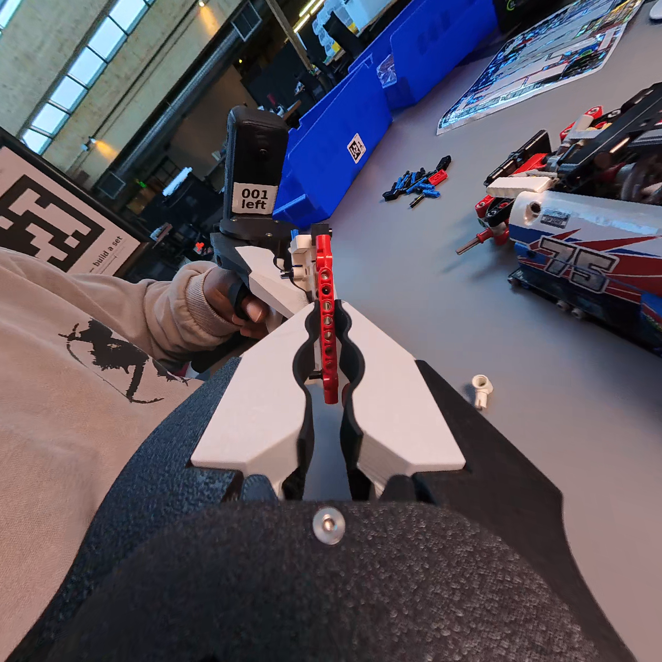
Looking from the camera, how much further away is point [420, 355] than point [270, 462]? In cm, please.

11.5

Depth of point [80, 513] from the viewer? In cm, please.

17.3

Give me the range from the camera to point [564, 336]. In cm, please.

13.4

